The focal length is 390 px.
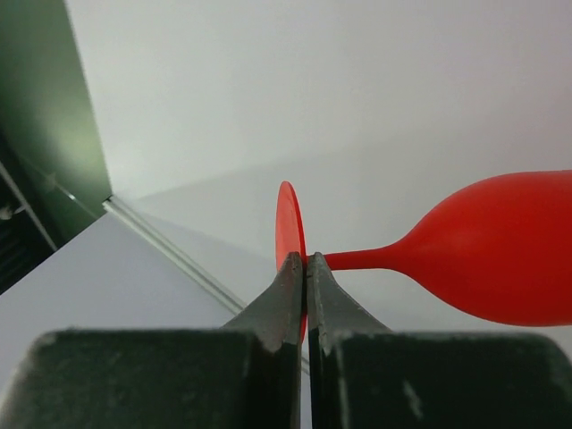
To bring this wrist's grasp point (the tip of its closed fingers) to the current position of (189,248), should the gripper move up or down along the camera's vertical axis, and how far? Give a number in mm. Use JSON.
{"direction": "down", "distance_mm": 62}

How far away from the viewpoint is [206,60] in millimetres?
432

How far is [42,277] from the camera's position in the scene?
855mm

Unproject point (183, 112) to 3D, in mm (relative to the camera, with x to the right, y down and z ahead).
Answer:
(-138, -139, 533)

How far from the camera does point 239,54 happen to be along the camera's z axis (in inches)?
15.51

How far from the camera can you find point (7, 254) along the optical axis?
2.584m

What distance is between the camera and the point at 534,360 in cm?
3.1

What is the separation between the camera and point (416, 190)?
0.364 m

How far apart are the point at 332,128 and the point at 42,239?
115.37 inches

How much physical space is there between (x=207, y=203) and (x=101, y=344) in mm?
651

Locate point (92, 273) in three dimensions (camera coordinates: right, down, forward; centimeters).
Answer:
(-42.8, 13.2, 88.3)

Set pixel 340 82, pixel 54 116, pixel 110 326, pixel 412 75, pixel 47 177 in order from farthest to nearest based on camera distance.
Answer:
pixel 47 177, pixel 54 116, pixel 110 326, pixel 340 82, pixel 412 75

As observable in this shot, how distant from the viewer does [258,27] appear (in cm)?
35.6

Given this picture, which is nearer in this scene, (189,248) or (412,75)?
(412,75)

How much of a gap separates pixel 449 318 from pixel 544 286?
364 millimetres

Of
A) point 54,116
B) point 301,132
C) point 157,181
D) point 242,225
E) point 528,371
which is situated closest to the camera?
point 528,371

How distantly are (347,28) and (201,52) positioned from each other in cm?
19.3

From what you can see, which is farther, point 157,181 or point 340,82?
point 157,181

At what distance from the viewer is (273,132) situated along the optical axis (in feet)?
1.446

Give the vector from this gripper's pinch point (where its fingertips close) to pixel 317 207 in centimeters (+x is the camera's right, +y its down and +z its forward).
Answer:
(3.3, -2.6, 33.5)

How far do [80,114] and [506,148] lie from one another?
3.936ft

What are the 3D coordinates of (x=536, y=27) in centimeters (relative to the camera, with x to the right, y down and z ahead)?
(15.0, -11.2, 22.0)

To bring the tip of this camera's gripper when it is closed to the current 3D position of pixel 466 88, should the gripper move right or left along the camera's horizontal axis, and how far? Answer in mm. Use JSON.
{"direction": "right", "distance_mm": 123}

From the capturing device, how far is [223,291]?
0.918 m

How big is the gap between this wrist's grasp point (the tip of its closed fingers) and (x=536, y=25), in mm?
205

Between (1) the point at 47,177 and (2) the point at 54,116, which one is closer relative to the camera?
(2) the point at 54,116

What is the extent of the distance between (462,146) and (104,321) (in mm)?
813
